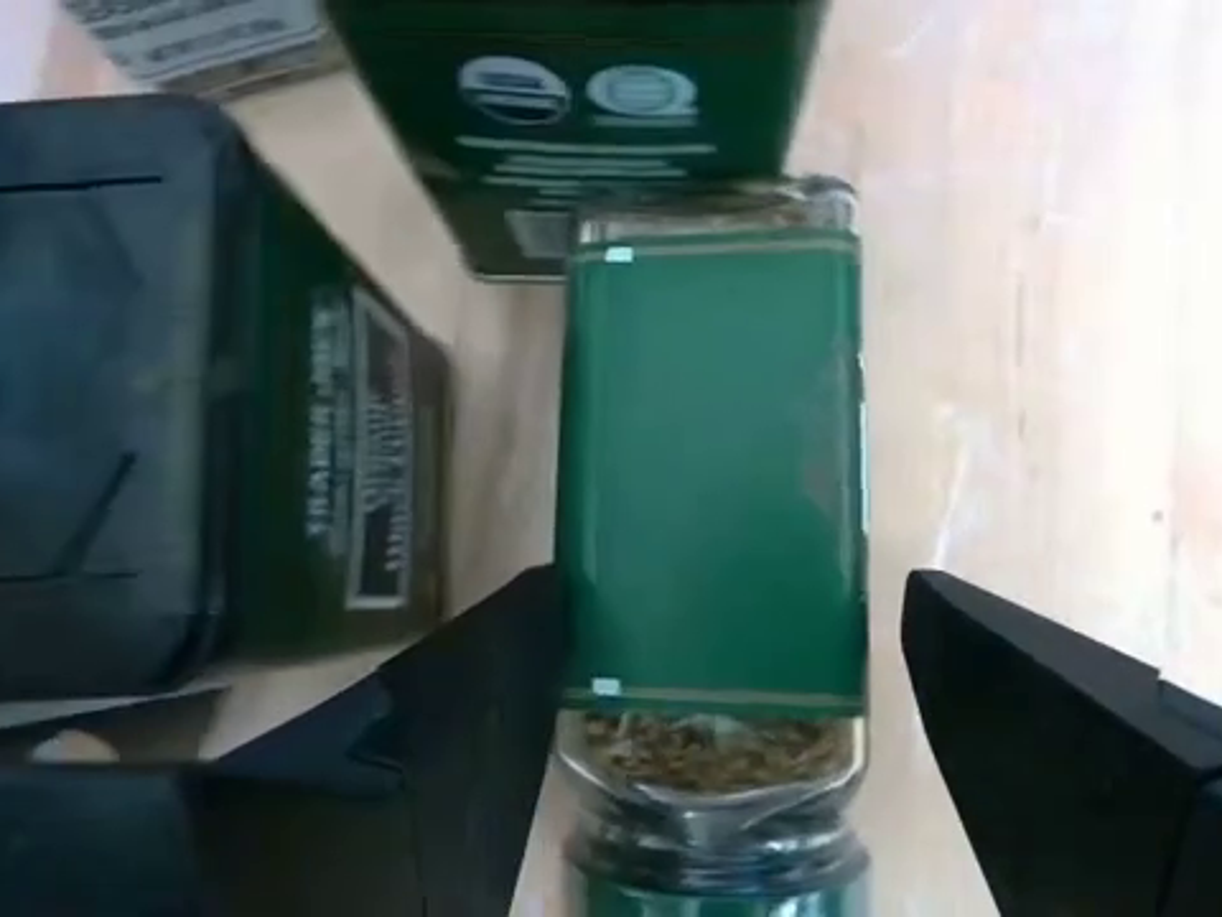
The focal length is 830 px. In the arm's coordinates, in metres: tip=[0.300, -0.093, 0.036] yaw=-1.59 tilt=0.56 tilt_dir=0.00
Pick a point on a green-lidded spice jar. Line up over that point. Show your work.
Green-lidded spice jar: at (714, 739)
Spot straight below the gripper: (709, 610)
Error right in the image ≈ 0.000 m
Error up in the image ≈ -0.017 m
Image right, in the arm's axes = (cos(yaw), sin(yaw)) = (cos(-1.59), sin(-1.59)) = (-0.019, -1.000)
Image up, in the arm's axes = (-sin(yaw), cos(yaw)) = (1.000, -0.019)
Move = error right × image right + error up × image up = 0.000 × (-0.019, -1.000) + (-0.017) × (1.000, -0.019) = (-0.017, 0.000) m
New position = tip + move = (0.300, -0.093) + (-0.017, 0.000) = (0.283, -0.093) m
Distance to move = √((-0.017)² + 0.000²) = 0.017 m
Already lined up (within 0.02 m)? 0.017 < 0.02, so yes
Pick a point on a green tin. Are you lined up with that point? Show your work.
Green tin: at (556, 100)
Spot straight below the gripper: (709, 610)
Error right in the image ≈ -0.018 m
Error up in the image ≈ 0.057 m
Image right, in the arm's axes = (cos(yaw), sin(yaw)) = (cos(-1.59), sin(-1.59)) = (-0.019, -1.000)
Image up, in the arm's axes = (-sin(yaw), cos(yaw)) = (1.000, -0.019)
Move = error right × image right + error up × image up = -0.018 × (-0.019, -1.000) + 0.057 × (1.000, -0.019) = (0.057, 0.017) m
New position = tip + move = (0.300, -0.093) + (0.057, 0.017) = (0.357, -0.076) m
Distance to move = √(0.057² + 0.017²) = 0.059 m
Lined up (within 0.02 m)? 0.059 ≥ 0.02, so no
